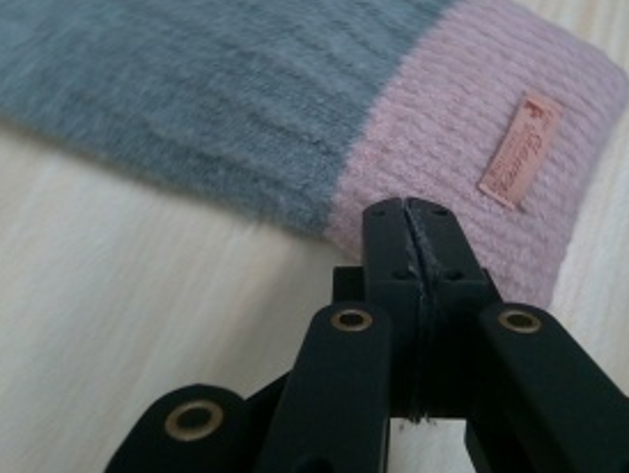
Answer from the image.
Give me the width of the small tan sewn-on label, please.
Around 1.2cm
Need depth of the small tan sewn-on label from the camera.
Around 13.9cm
